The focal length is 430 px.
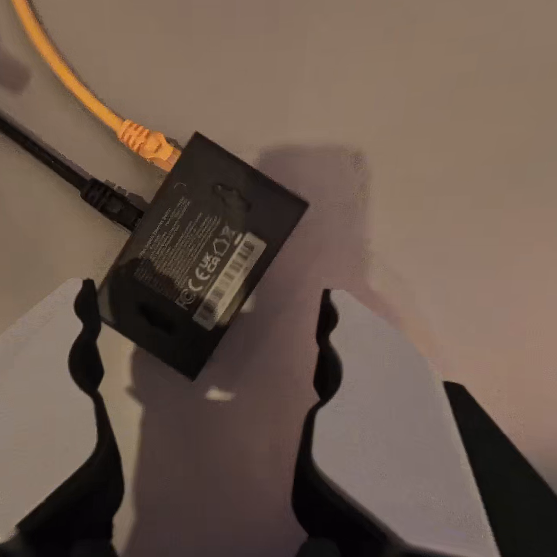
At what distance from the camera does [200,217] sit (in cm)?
16.6

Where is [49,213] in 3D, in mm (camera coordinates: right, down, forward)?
(-106, -29, 184)

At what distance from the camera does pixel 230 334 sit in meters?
0.189

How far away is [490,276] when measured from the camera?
19.9 cm

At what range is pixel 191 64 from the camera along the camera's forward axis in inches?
7.54

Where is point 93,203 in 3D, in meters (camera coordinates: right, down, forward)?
(-0.079, -0.031, 0.172)

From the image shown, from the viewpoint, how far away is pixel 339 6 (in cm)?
19.8

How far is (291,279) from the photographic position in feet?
0.631

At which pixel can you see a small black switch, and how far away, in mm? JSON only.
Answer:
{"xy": [205, 251], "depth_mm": 166}

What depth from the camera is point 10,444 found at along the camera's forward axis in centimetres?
6.4

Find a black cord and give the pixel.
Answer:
(9, 130)

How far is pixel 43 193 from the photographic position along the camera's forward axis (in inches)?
7.24
